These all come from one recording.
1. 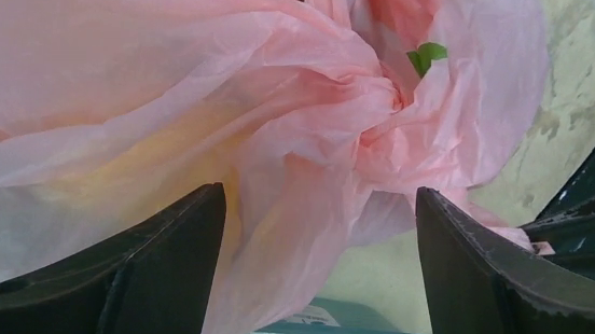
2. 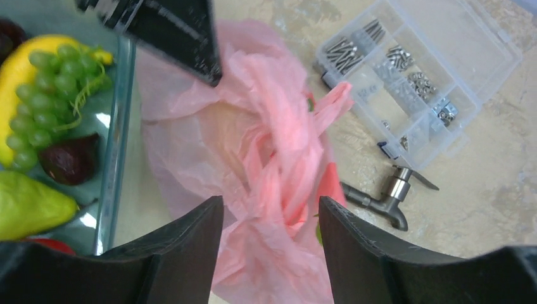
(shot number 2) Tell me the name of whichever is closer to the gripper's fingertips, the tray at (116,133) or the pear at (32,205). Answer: tray
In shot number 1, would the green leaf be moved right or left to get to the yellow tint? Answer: left
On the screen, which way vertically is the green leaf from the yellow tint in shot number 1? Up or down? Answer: up
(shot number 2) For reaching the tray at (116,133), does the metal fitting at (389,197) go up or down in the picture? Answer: up
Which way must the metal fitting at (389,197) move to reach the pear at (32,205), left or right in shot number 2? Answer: left
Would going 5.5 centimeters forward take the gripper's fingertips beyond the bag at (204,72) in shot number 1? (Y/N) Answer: Y.
